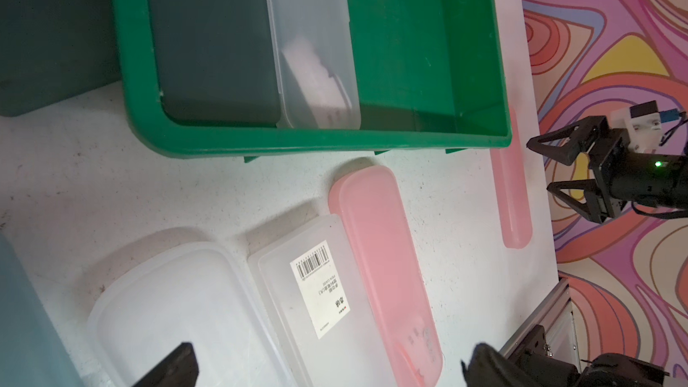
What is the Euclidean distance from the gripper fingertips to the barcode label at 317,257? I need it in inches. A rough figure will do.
4in.
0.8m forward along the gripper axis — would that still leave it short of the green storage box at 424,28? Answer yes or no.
No.
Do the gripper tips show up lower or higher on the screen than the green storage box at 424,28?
Lower.
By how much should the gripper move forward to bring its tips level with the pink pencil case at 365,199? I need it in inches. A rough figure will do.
6in.
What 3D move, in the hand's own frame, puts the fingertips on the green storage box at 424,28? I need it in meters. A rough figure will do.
Right: 0.11m, up: 0.11m, forward: 0.33m.
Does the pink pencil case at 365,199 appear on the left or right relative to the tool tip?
Right.
